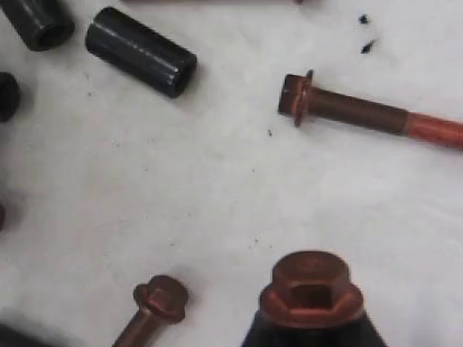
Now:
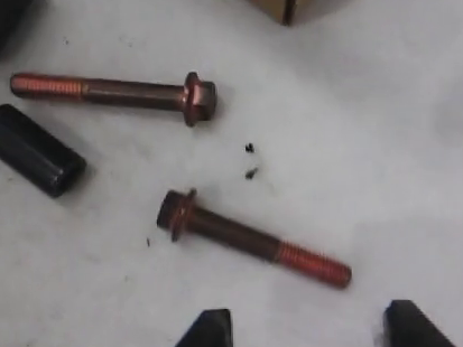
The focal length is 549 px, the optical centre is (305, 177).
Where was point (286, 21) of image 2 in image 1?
out of view
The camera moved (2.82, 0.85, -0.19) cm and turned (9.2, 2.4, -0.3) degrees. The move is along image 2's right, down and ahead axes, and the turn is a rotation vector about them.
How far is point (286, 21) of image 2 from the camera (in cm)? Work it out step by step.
Same point in image 1: out of view, so can't triangulate
Estimated depth ~ 20.3 cm
